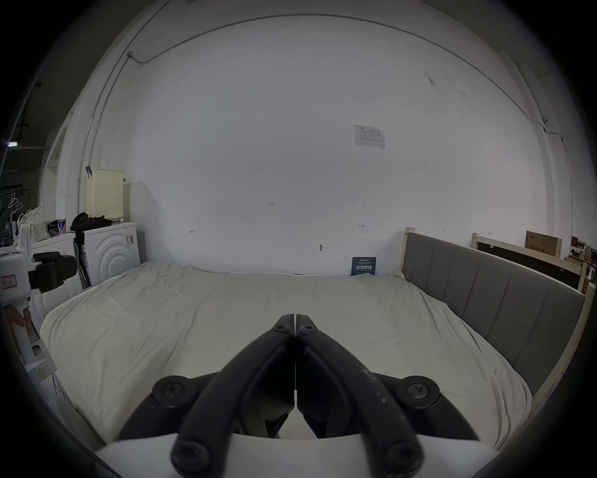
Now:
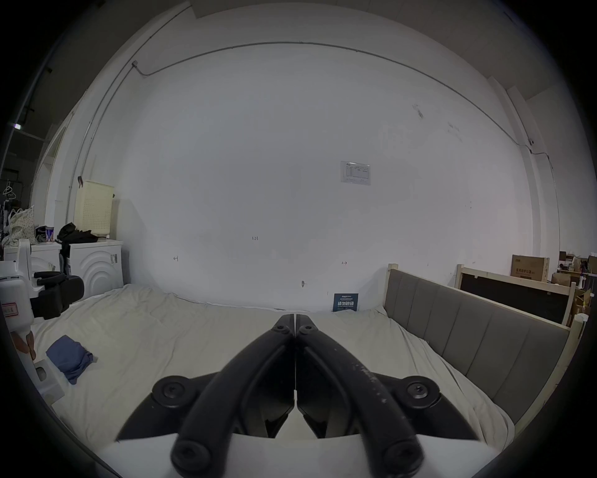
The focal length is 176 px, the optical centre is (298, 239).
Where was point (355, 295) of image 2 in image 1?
[373, 259]
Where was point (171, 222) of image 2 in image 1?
[185, 196]
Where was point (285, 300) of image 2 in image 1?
[303, 265]
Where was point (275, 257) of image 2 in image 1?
[293, 222]
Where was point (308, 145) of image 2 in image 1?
[320, 110]
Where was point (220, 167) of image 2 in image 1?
[231, 137]
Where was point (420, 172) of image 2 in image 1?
[434, 137]
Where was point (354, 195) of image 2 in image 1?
[368, 158]
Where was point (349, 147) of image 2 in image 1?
[361, 111]
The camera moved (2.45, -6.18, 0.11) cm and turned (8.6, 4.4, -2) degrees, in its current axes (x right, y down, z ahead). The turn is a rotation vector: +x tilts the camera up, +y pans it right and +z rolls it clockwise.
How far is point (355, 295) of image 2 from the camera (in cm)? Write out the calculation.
In image 1: (373, 259)
Lens distortion: small
Without the rotation = (373, 259) rotated by (-8.6, -4.4, 2) degrees = (358, 288)
Disparity in y = 288 - 295 = -7 px, too small to triangulate
Depth by eye: about 117.8 cm
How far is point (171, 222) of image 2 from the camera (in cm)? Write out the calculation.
In image 1: (185, 196)
Lens distortion: too large to triangulate
Depth by eye: about 114.8 cm
